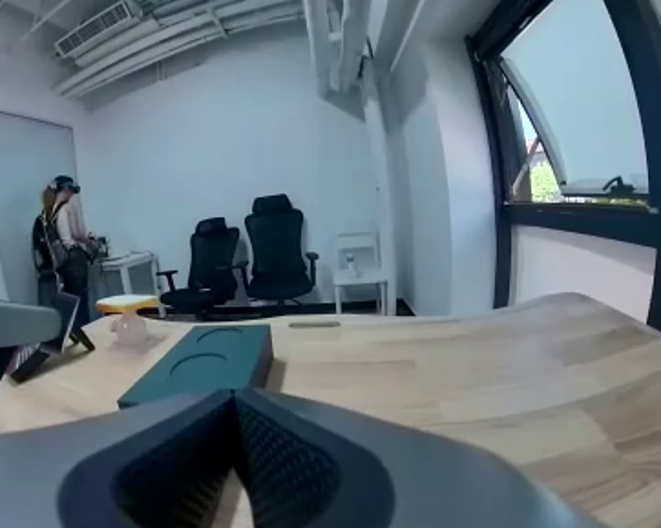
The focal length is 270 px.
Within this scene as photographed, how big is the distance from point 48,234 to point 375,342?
7.457 ft

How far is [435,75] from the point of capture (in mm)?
1316

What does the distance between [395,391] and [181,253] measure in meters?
2.718

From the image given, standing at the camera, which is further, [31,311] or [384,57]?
[384,57]

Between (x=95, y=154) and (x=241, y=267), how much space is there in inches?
91.91

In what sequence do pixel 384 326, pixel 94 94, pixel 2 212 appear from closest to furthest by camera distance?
pixel 384 326 → pixel 2 212 → pixel 94 94

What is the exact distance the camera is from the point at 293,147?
243.2cm

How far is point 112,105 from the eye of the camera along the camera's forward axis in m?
2.200

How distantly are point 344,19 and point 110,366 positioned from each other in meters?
1.908

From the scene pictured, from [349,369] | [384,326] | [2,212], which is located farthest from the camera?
[2,212]

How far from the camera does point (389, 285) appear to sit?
2226 millimetres

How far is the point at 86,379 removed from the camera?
0.372 meters

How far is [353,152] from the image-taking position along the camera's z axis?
247.7 cm

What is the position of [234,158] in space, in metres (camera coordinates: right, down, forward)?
(-0.868, -1.023, 2.411)

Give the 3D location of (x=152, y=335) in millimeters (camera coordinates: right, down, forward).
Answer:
(-436, 189, 585)

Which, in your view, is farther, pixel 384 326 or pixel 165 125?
pixel 165 125

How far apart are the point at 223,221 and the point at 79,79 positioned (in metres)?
2.224

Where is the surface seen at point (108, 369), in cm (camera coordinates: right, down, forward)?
(-42.9, 22.7, 41.6)

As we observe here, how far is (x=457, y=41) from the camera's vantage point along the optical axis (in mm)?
1278

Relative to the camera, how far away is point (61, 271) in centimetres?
140.7

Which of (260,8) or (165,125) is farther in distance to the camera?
(165,125)

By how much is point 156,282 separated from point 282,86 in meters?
2.409

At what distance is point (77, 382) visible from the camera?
0.353m
